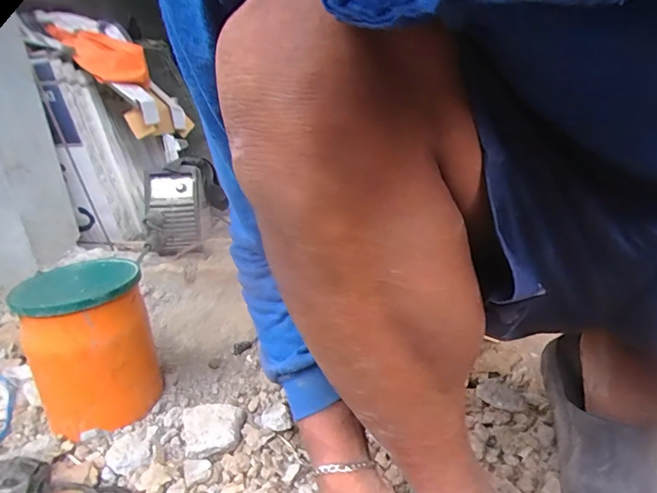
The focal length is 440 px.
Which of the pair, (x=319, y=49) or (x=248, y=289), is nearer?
(x=319, y=49)

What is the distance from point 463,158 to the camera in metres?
0.208

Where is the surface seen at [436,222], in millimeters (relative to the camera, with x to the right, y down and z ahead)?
(51, -11, 208)

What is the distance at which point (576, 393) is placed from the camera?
0.482 meters

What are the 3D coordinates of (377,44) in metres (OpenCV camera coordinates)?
(0.019, -0.076, 0.165)

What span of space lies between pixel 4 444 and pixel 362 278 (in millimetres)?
719

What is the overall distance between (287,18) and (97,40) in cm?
159.9

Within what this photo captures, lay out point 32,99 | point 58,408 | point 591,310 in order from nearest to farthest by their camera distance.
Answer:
point 591,310 → point 58,408 → point 32,99

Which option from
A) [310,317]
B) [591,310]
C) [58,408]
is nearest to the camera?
[310,317]

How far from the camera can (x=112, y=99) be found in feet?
4.763

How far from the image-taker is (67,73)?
132.6cm

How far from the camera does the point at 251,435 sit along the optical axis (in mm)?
579

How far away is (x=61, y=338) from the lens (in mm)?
596

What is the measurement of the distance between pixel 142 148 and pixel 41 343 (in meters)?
1.237

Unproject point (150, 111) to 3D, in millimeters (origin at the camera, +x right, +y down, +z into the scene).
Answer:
(-573, -435, 1401)

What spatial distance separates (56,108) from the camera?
1.345 m

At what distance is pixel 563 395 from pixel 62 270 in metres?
0.729

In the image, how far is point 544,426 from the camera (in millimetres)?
560

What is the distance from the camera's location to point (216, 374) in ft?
2.512

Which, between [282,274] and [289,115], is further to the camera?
[282,274]

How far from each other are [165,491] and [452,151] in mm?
536

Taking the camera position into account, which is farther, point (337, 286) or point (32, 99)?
point (32, 99)

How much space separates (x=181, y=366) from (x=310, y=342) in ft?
2.016
